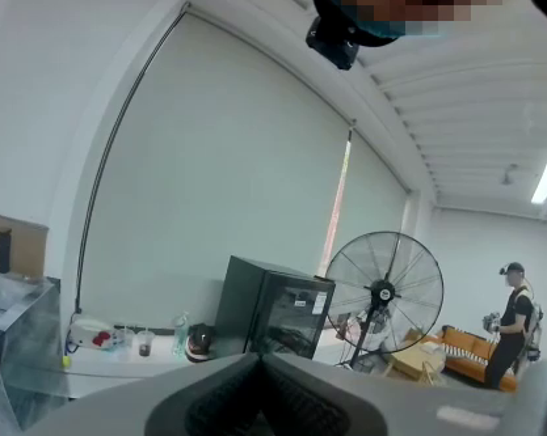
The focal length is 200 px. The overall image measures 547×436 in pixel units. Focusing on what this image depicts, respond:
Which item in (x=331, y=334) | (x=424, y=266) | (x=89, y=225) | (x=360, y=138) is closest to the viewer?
(x=89, y=225)

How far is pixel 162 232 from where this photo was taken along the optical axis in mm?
1015

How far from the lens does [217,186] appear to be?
1.204m

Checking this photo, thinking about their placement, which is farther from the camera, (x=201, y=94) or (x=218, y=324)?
(x=201, y=94)

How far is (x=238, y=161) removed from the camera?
4.221 ft

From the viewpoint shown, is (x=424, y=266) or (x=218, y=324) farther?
(x=424, y=266)

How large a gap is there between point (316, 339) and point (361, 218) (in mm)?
1658

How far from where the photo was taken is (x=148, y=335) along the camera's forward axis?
0.841m

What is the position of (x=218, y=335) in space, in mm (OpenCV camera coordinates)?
(-287, 611, 886)

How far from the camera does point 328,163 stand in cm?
181.1

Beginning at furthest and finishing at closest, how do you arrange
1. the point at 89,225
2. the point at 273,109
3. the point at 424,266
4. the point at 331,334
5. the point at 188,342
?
the point at 331,334 > the point at 273,109 > the point at 424,266 > the point at 188,342 > the point at 89,225

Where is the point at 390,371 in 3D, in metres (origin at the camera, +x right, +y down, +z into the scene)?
(1.242, 1.498, 1.489)

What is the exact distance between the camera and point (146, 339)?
83.0 centimetres

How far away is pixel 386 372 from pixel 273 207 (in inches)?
78.57

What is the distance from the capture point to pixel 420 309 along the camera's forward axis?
40.56 inches

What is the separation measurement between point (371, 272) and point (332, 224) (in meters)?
0.715

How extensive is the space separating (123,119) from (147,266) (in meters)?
0.832

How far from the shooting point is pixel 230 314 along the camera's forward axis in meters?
0.838

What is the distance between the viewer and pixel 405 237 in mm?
1152

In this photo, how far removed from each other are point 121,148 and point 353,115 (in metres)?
2.063

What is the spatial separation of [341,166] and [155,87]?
1.654m

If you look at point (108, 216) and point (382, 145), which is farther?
point (382, 145)

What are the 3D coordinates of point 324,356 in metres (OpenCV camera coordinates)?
(0.525, 1.326, 1.597)
